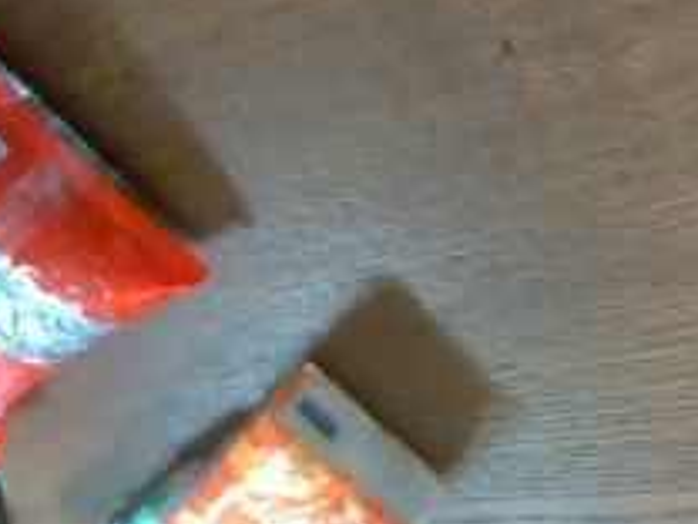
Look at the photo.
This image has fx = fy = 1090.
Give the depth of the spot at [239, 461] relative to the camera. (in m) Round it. 0.30
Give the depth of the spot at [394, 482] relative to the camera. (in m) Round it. 0.30
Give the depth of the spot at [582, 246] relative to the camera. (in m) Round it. 0.25
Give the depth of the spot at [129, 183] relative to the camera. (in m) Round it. 0.32
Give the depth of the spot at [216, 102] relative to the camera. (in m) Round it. 0.29
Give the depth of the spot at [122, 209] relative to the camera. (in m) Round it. 0.30
